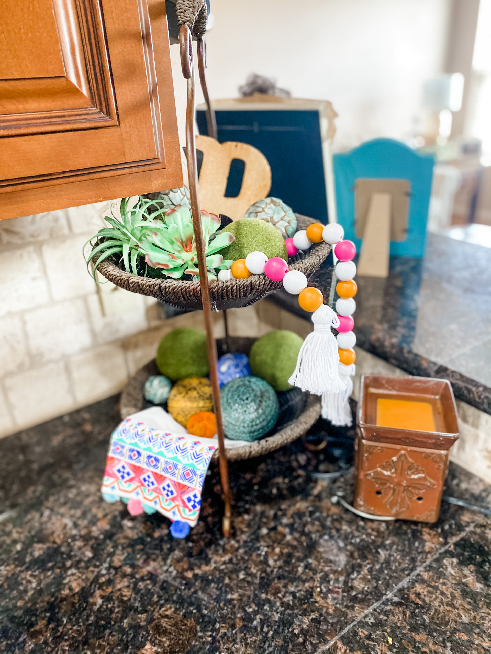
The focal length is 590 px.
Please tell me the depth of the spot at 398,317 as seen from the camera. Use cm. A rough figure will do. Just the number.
97
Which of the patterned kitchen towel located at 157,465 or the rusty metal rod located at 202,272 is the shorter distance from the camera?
rusty metal rod
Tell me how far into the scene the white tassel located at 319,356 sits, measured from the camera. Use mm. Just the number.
599
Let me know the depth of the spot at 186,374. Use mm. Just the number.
853
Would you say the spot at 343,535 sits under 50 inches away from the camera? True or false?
true
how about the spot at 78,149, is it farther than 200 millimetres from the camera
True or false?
true
